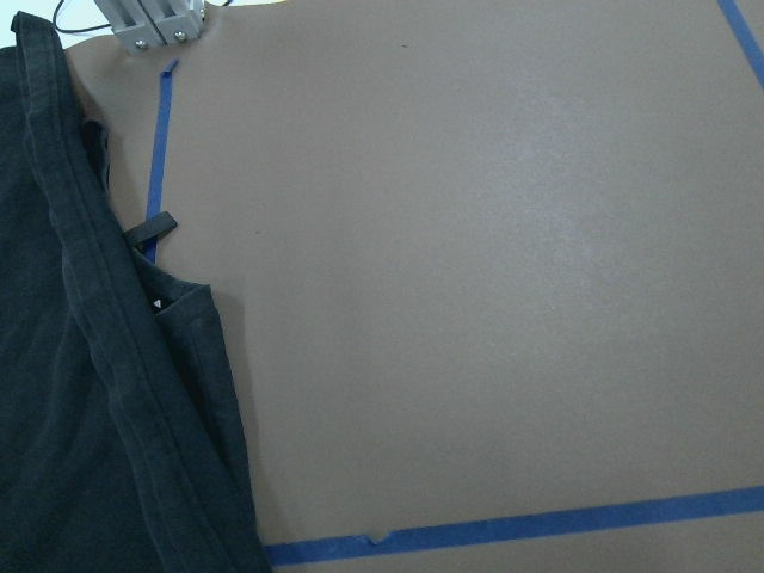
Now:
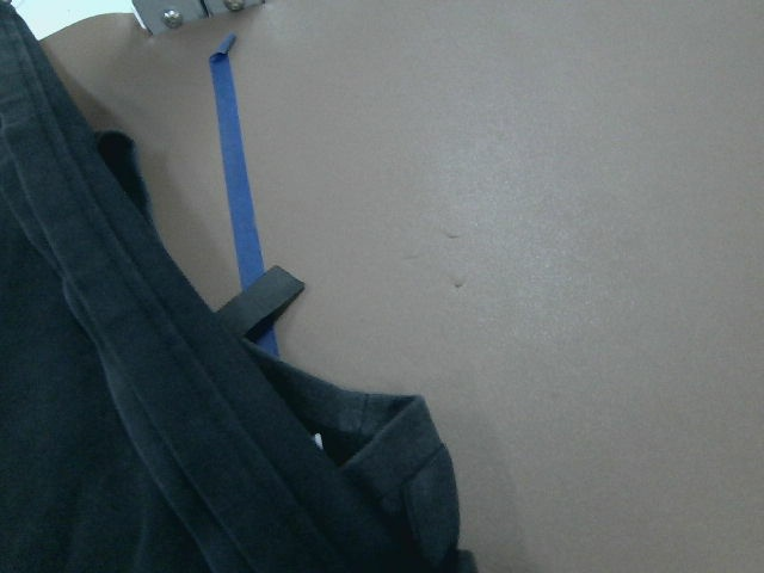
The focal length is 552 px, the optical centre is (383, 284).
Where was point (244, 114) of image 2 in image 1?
[172, 114]
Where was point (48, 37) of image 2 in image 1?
[68, 49]
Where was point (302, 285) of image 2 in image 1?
[176, 223]
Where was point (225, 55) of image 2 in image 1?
[169, 73]
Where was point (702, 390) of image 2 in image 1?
[359, 300]
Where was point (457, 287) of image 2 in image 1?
[257, 233]
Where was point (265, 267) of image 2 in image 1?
[160, 211]
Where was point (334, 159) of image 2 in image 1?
[215, 149]
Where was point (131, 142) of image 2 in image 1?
[102, 127]
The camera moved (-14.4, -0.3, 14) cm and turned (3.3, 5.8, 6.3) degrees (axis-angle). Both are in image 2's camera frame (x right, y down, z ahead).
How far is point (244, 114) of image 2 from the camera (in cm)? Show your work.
In image 1: (172, 114)
Lens distortion: small
Corrected for the turn = (172, 114) rotated by (-3.3, -5.8, -6.3) degrees = (92, 169)
Shift in x = 92 - 244 = -152 px
Pixels from centre = 92 - 383 = -291 px
Depth = (focal length * move right - pixels from centre * move ahead) / shift = (552 * (-14.4) - (-291) * 14) / (-152) = (-7948.8 - (-4074)) / (-152) = -3874.8 / (-152) = 25.5 cm
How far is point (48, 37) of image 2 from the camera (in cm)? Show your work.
In image 1: (68, 49)
Lens distortion: small
Corrected for the turn = (68, 49) rotated by (-3.3, -5.8, -6.3) degrees = (-27, 112)
Shift in x = -27 - 48 = -75 px
Pixels from centre = -27 - 383 = -410 px
Depth = (focal length * move right - pixels from centre * move ahead) / shift = (552 * (-14.4) - (-410) * 14) / (-75) = (-7948.8 - (-5740)) / (-75) = -2208.8 / (-75) = 29.5 cm
